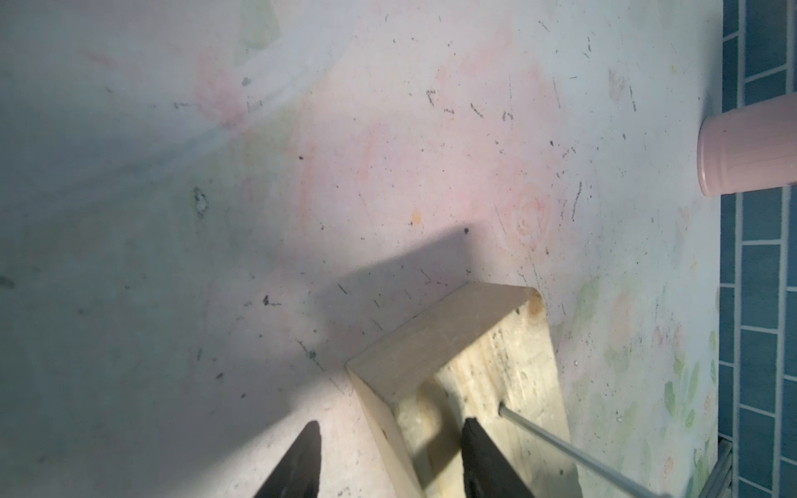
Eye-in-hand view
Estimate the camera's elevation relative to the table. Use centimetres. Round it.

approx. 10 cm

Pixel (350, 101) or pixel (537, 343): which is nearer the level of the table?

pixel (350, 101)

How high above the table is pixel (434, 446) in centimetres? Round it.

approx. 4 cm

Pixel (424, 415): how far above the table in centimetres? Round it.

approx. 4 cm

